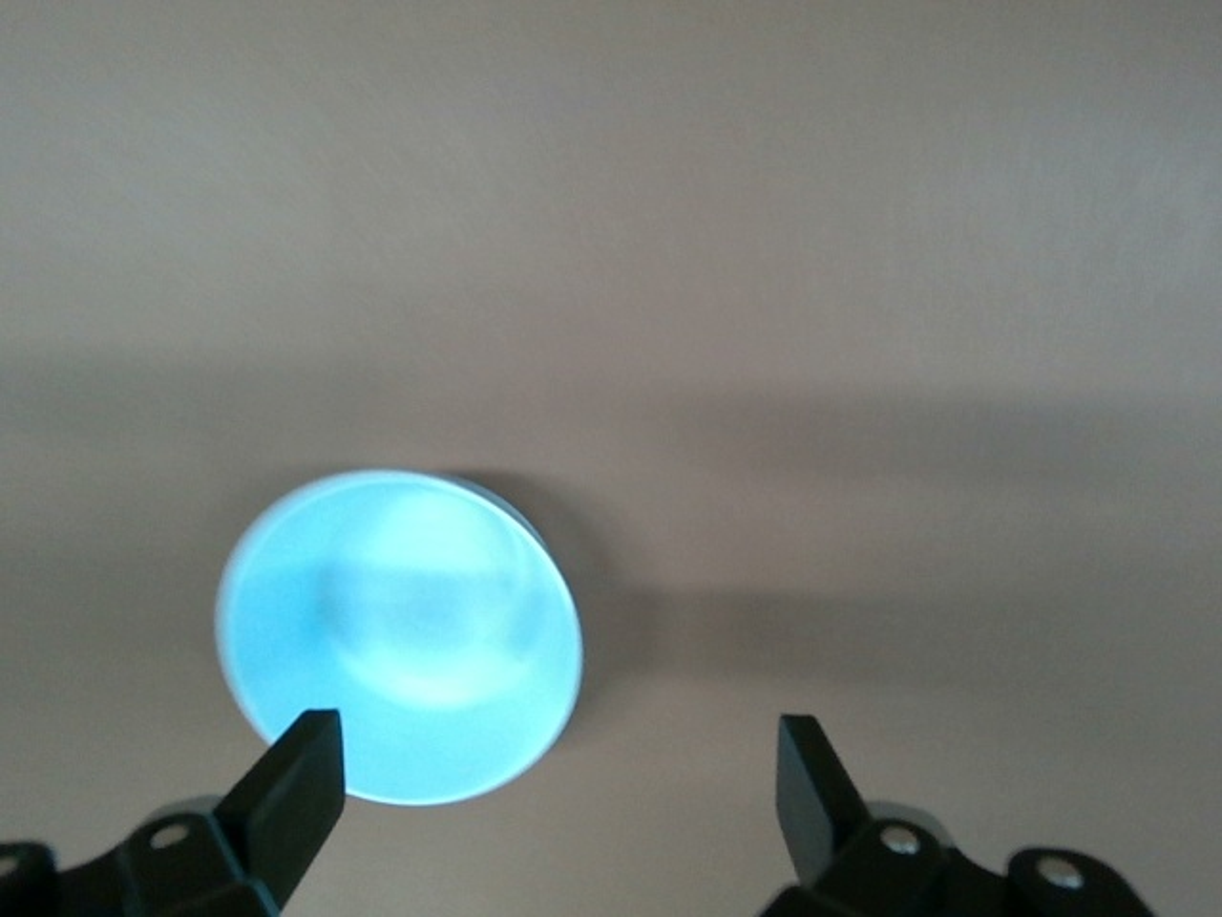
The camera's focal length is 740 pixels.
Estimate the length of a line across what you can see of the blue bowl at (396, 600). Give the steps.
Physical span ≈ 11.9 cm
Opposite edges: (218, 637), (579, 637)
Apparent span = 579 - 218 = 361 px
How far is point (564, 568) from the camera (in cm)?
28.3
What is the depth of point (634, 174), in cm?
25.0
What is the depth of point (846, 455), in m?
0.270
